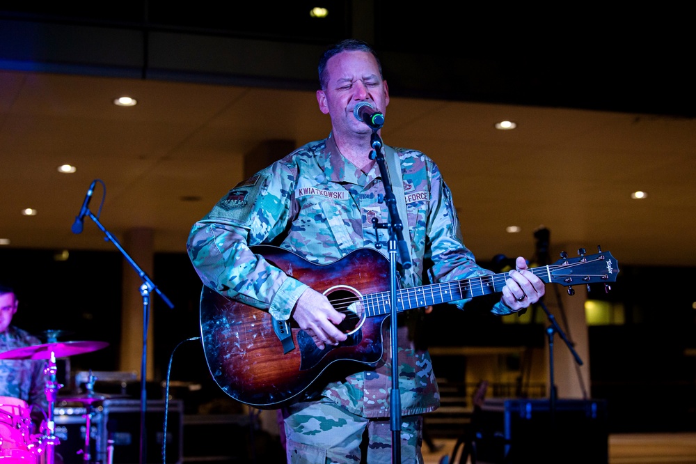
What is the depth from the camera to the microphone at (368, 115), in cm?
257.6
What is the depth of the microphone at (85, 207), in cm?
548.8
